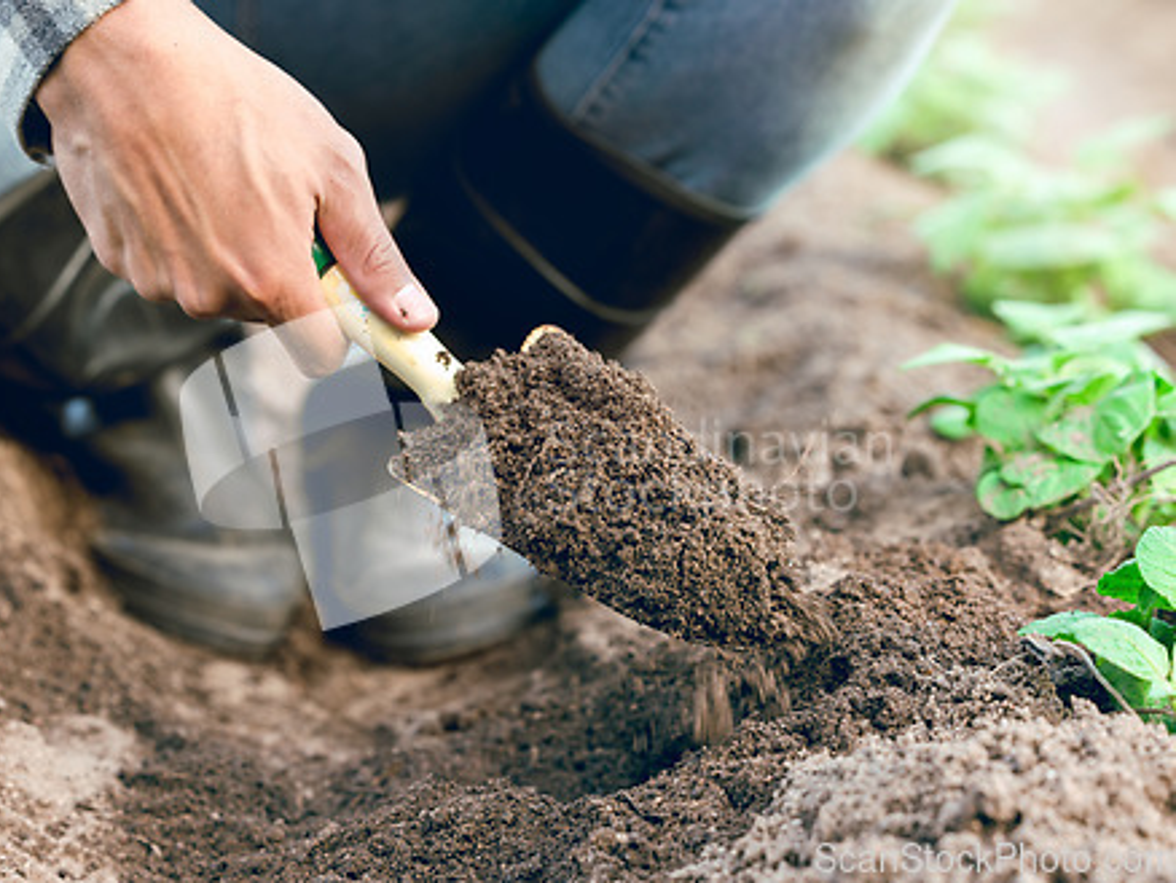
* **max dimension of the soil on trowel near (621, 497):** 18.1 cm
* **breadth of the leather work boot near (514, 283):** 13.1 cm
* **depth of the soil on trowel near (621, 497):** 65.3 cm
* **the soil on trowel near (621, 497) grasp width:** 7.9 cm
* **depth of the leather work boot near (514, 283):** 85.2 cm
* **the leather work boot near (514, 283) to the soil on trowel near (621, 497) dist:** 23.0 cm
